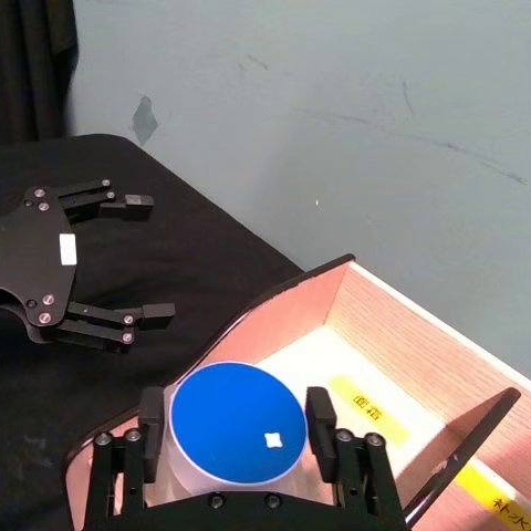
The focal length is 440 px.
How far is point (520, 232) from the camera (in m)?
0.314
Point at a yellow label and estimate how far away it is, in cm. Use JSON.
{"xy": [364, 405], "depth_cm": 24.8}
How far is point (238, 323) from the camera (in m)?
0.224
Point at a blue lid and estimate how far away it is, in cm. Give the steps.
Pixel: (238, 422)
Edges: (190, 375), (287, 472)
Apparent size = √((287 - 190)² + (472 - 375)²) = 137 px
Actual size ≈ 4.4 cm
Depth = focal length · actual size / apparent size = 440 · 4.4 / 137 = 14.1 cm
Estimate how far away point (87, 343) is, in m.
0.229
